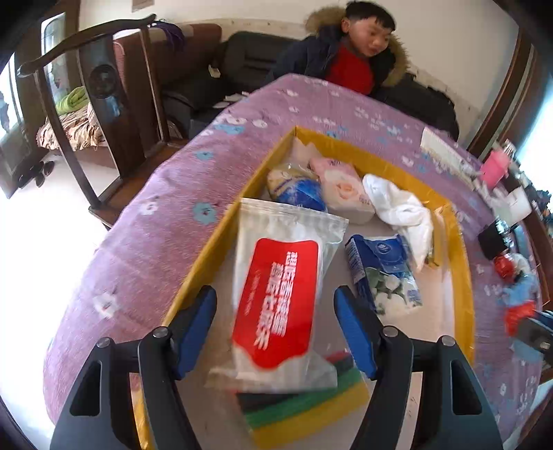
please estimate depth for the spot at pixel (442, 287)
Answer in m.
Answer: 0.176 m.
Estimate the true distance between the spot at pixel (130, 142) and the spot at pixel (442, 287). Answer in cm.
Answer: 80.5 cm.
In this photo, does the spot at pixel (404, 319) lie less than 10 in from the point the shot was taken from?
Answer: Yes.
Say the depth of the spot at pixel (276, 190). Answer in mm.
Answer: 173 mm.
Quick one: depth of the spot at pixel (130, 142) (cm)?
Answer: 51.4 cm.
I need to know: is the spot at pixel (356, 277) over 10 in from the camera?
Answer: No.
